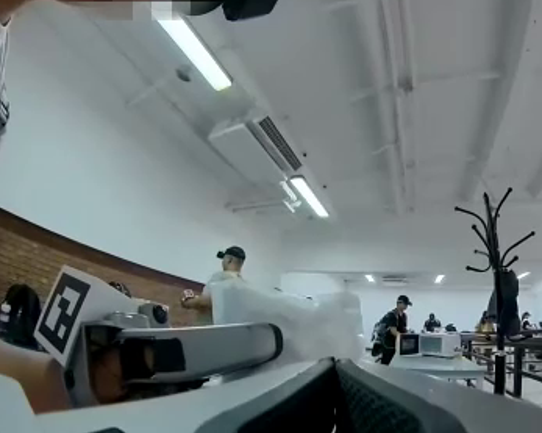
[request] How far are pixel (202, 239) and pixel (424, 361) from each other? Measure in centimetres.
[reply] The vector from pixel (202, 239) to pixel (424, 361) has a length of 365 centimetres.
[request] Estimate the distance from the camera to pixel (142, 239). Measure in centimetres.
[reply] In this image, the depth of pixel (142, 239) is roughly 327 centimetres.
[request] Please tell me whether pixel (424, 361) or pixel (225, 133) is farther from the camera.
[reply] Of pixel (424, 361) and pixel (225, 133), the one sitting further away is pixel (225, 133).
[request] What is the distance between the camera and pixel (533, 118)? Measure in centimetres.
[reply] Relative to the camera, pixel (533, 118) sits at a depth of 192 centimetres.
[request] Compare the depth of pixel (202, 239) and pixel (442, 72); which is closer to the camera?
[reply] Depth-wise, of pixel (202, 239) and pixel (442, 72), the nearer is pixel (442, 72).
[request] How far back from the lens is pixel (288, 163)? Measure in centimetres.
[reply] Pixel (288, 163) appears at a camera distance of 310 centimetres.
